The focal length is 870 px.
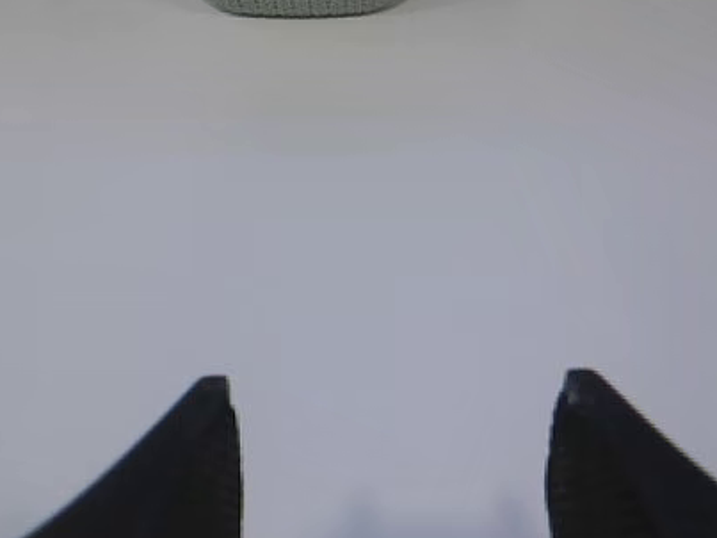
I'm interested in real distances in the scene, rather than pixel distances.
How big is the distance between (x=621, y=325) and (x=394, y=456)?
0.115m

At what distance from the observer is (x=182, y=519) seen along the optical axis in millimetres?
93

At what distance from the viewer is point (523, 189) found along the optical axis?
420 millimetres

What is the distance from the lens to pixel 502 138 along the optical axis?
1.441 ft

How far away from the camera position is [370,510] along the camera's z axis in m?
0.338

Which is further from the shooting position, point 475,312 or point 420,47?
point 420,47

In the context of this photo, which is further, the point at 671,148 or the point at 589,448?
the point at 671,148

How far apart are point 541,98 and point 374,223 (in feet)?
0.391

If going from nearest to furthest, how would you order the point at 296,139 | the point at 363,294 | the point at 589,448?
the point at 589,448, the point at 363,294, the point at 296,139

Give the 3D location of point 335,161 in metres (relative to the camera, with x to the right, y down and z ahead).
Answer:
(-0.012, -0.054, 0.436)

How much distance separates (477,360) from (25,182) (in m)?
0.238

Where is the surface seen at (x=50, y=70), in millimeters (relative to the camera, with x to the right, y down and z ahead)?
(-168, -109, 482)

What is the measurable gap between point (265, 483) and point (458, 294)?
0.378 feet

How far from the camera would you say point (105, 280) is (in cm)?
40.3

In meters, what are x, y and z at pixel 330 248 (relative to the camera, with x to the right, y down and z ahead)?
(-0.013, -0.010, 0.407)

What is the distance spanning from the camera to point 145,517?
0.278ft

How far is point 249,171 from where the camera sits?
43.5cm

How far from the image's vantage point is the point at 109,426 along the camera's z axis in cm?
36.2

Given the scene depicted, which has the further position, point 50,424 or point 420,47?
point 420,47

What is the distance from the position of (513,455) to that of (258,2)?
0.937 feet

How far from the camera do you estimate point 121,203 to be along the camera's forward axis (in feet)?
1.402

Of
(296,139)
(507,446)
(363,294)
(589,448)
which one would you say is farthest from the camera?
(296,139)

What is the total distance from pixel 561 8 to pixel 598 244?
0.553 feet
